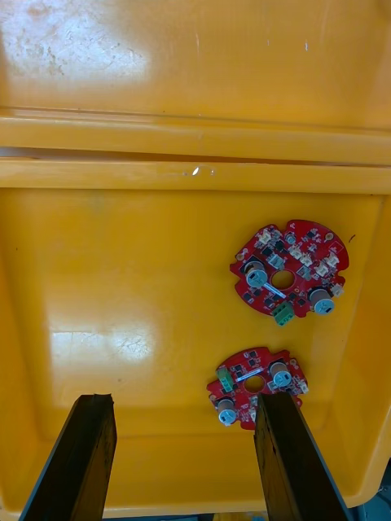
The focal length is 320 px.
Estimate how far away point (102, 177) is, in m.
0.172
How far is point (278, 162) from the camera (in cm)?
17.4
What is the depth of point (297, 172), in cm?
17.5
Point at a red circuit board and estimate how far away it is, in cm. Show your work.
Location: (317, 245)
Endpoints: (241, 297), (338, 238)
Size in the image = √((338 - 241)² + (297 - 238)²) = 114 px
True size ≈ 9.0 cm
Distance = focal length × true size / size in the image = 320 × 9.0 / 114 = 25.3 cm
